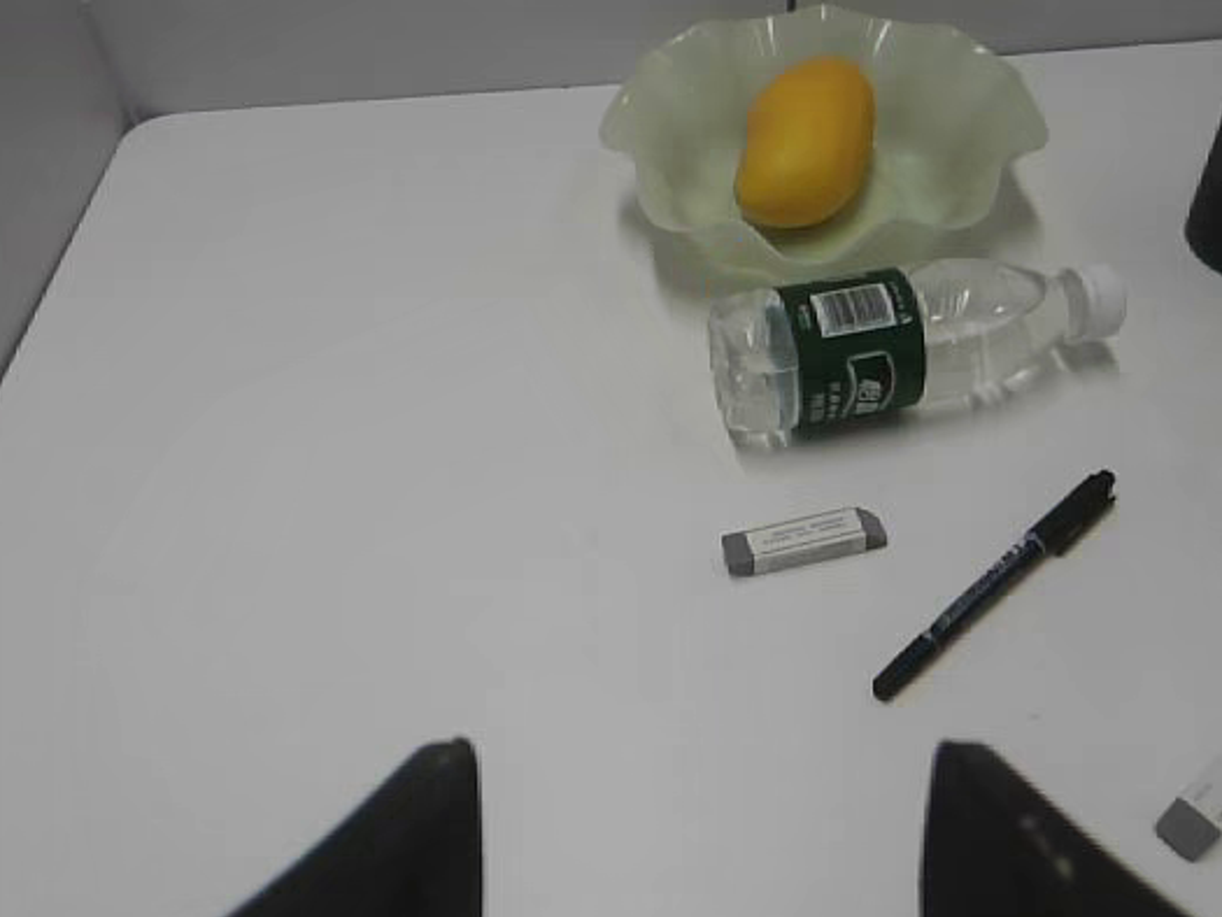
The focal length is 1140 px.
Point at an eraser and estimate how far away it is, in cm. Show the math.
Position in the image: (836, 534)
Endpoints: (724, 557), (881, 524)
Apparent size = √((881 - 724)² + (557 - 524)²) = 160 px
Actual size ≈ 6.4 cm
Depth = focal length × actual size / apparent size = 1140 × 6.4 / 160 = 45.6 cm
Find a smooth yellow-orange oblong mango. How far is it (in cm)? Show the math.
Position in the image: (808, 126)
Endpoints: (747, 132), (868, 153)
Apparent size = √((868 - 747)² + (153 - 132)²) = 123 px
Actual size ≈ 6.3 cm
Depth = focal length × actual size / apparent size = 1140 × 6.3 / 123 = 58.4 cm
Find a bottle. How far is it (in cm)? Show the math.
Position in the image: (948, 331)
Endpoints: (715, 375), (1124, 307)
Apparent size = √((1124 - 715)² + (375 - 307)²) = 415 px
Actual size ≈ 17.4 cm
Depth = focal length × actual size / apparent size = 1140 × 17.4 / 415 = 47.8 cm
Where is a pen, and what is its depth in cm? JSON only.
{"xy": [1088, 499], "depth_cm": 44.7}
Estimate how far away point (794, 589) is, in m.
0.438
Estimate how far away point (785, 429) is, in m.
0.483
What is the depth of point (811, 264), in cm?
51.3
